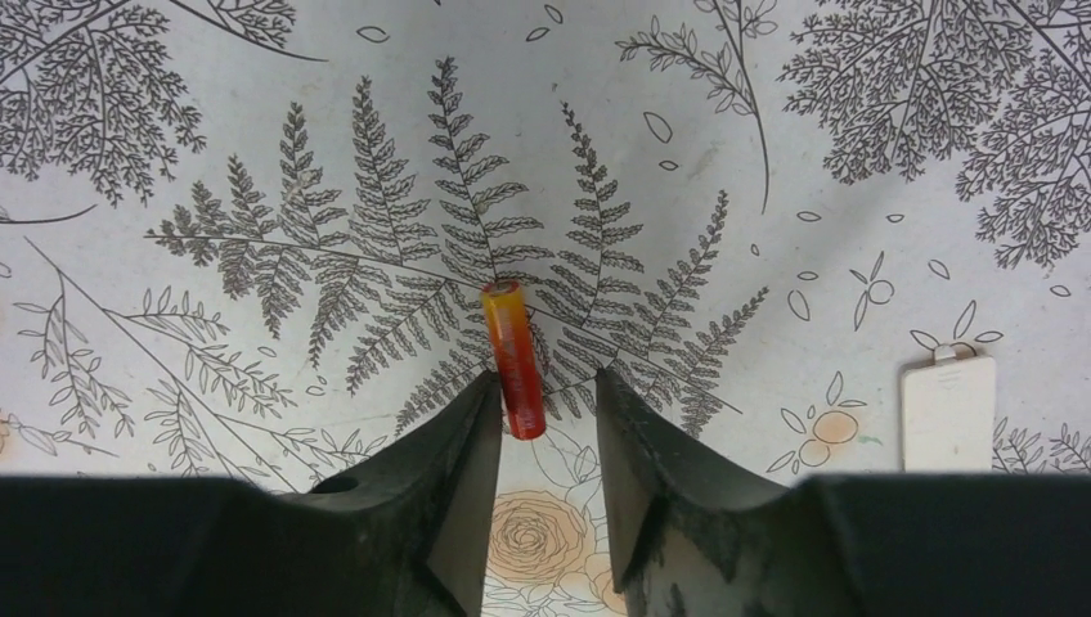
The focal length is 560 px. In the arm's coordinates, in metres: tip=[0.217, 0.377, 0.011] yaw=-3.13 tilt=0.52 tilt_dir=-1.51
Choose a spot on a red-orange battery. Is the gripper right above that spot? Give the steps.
Red-orange battery: at (502, 295)
Spot straight below the gripper: (548, 378)
Error right in the picture ~ -0.012 m
Error up in the picture ~ 0.025 m
Picture right, in the arm's axes = (cos(yaw), sin(yaw)) = (cos(-3.13), sin(-3.13)) = (-1.000, -0.012)
Picture up, in the arm's axes = (-sin(yaw), cos(yaw)) = (0.012, -1.000)
Move = error right * picture right + error up * picture up = -0.012 * (-1.000, -0.012) + 0.025 * (0.012, -1.000) = (0.012, -0.025) m
New position = tip + move = (0.217, 0.377) + (0.012, -0.025) = (0.229, 0.352) m
Length of the move = sqrt(0.012**2 + (-0.025)**2) = 0.028 m
Lined up (within 0.02 m)? 0.028 >= 0.02, so no
